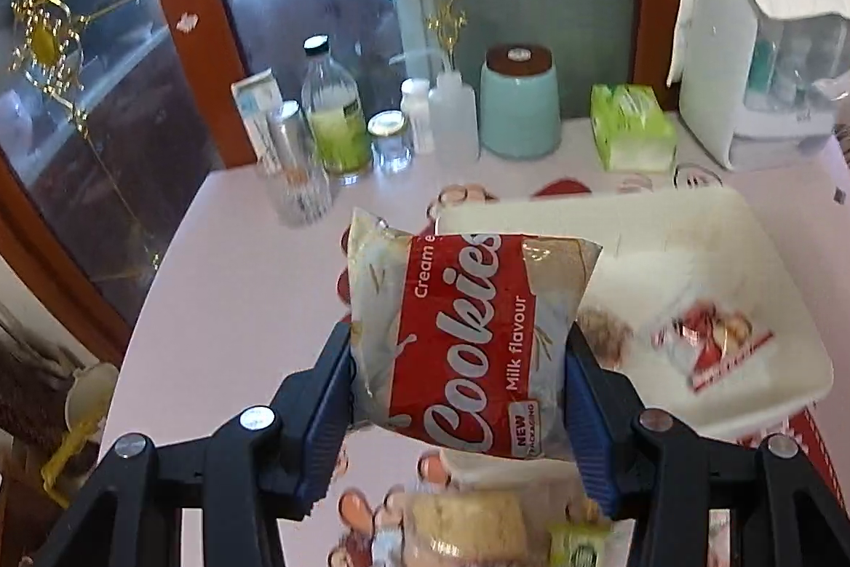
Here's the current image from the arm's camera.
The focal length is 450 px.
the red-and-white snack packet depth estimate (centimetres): 33
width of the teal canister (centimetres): 11
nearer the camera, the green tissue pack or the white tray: white tray
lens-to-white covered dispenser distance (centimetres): 47
